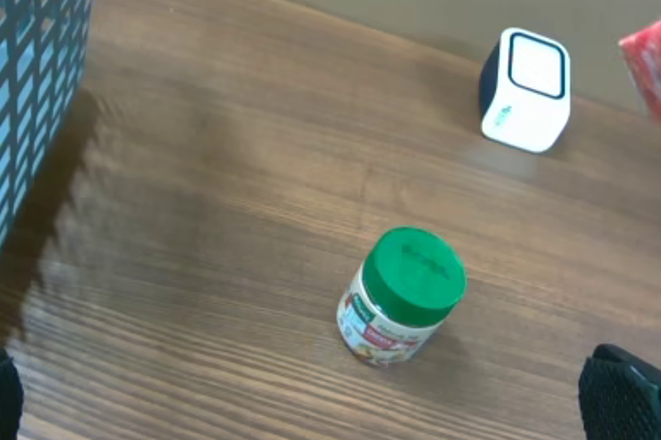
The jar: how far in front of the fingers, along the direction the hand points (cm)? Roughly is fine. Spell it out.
Twenty-two centimetres
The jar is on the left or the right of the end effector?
Right
